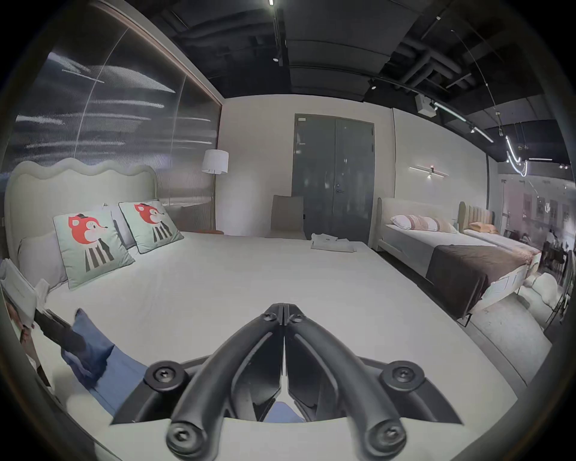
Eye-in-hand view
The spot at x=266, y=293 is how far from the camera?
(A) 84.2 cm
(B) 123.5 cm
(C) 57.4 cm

C

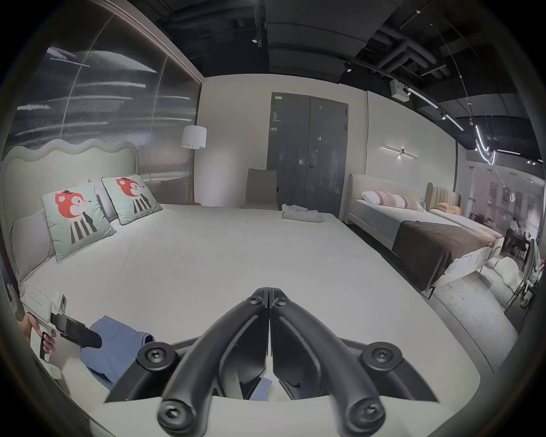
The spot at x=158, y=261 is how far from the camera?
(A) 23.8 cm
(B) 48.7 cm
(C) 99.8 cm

B

